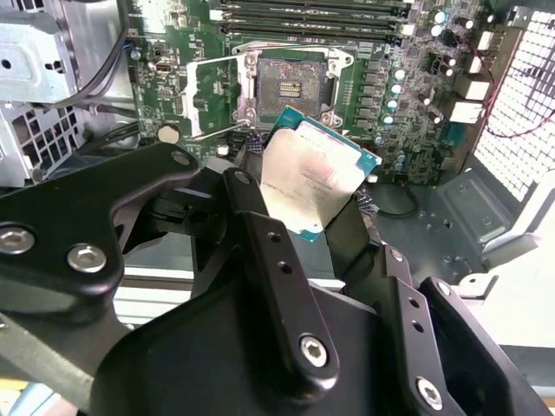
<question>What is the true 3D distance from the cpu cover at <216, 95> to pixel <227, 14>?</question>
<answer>7.0 centimetres</answer>
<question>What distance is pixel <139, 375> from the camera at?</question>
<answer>5.2 centimetres</answer>
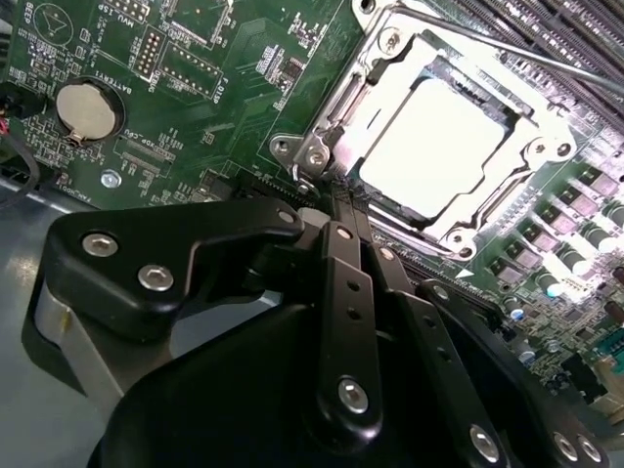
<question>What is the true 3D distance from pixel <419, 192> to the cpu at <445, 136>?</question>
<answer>2.3 centimetres</answer>
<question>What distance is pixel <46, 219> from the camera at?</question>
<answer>15.1 centimetres</answer>
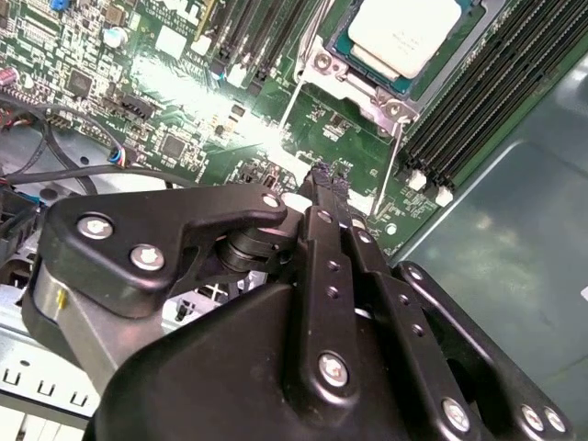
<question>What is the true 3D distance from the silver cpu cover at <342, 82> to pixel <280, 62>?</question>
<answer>3.4 centimetres</answer>
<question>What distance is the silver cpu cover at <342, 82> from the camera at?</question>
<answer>18.9 centimetres</answer>
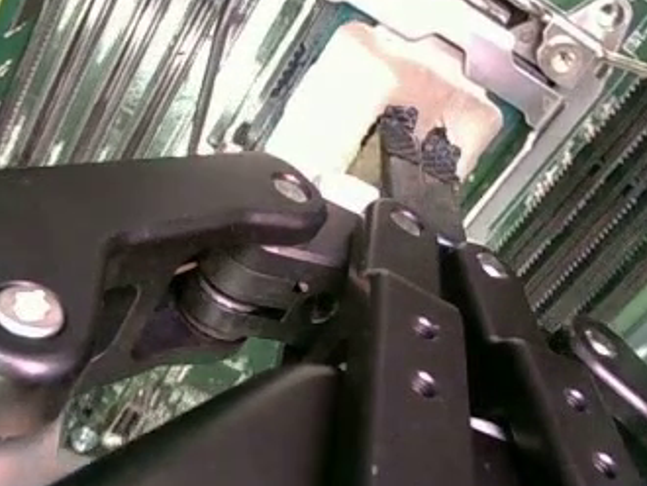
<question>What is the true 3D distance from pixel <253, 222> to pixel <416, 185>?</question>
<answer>4.7 centimetres</answer>
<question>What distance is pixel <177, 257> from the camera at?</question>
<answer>9.8 centimetres</answer>
